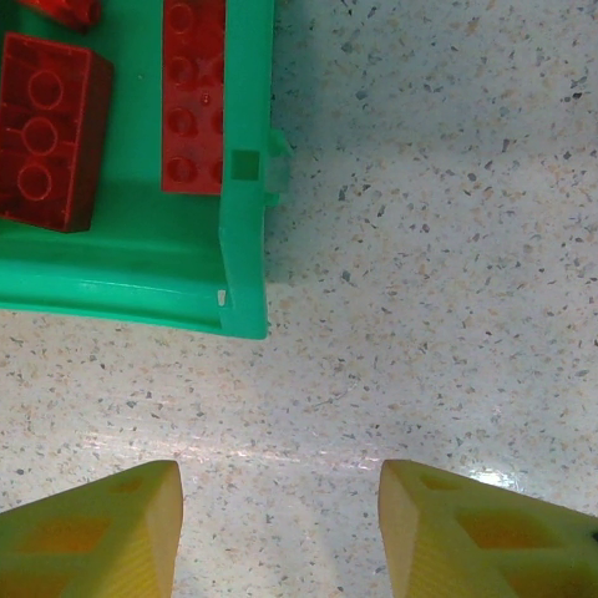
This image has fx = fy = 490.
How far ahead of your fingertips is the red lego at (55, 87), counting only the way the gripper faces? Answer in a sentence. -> The gripper's remaining advance to be level with the red lego at (55, 87) is 11.7 cm.
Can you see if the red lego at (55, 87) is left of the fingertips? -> yes
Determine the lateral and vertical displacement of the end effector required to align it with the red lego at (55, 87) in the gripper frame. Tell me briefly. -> Shift 7.8 cm to the left and 6.5 cm up.
